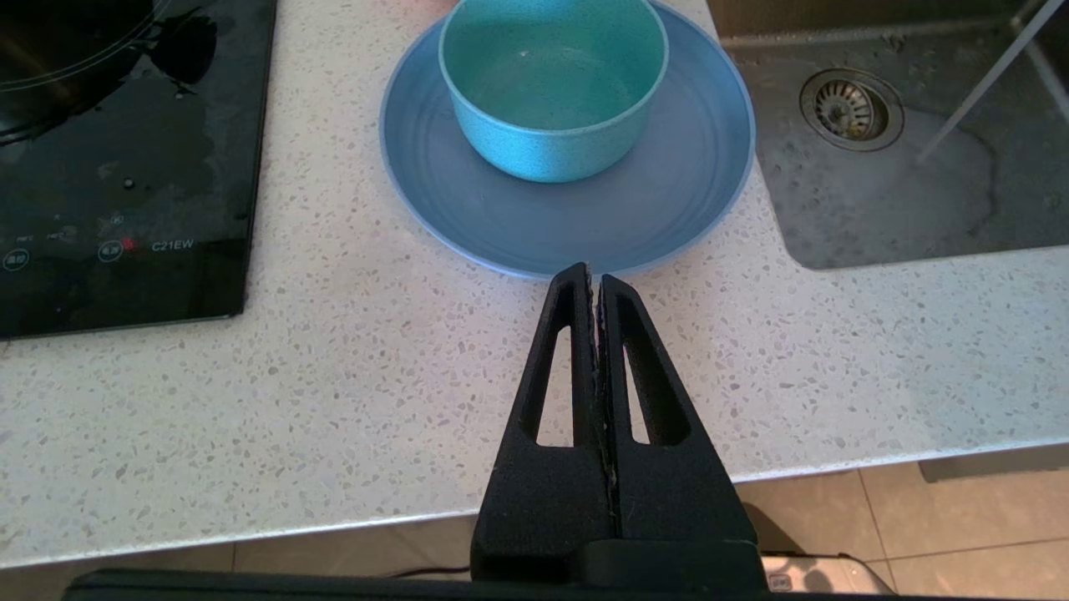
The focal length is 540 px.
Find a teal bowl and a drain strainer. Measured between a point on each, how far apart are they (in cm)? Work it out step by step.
Teal bowl: pixel (554, 63), depth: about 32.7 cm
Drain strainer: pixel (852, 105), depth: about 34.2 cm
Gap across the image: about 19.1 cm
Depth gap = 34.2 - 32.7 = 1.5 cm
Straight-line distance = sqrt(gap across the image^2 + depth gap^2) = sqrt(19.1^2 + 1.5^2) = 19.2 cm
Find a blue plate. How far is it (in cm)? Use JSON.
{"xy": [618, 219], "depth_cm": 29.5}
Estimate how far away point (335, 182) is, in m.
0.312
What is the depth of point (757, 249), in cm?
31.1
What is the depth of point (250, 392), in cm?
27.0
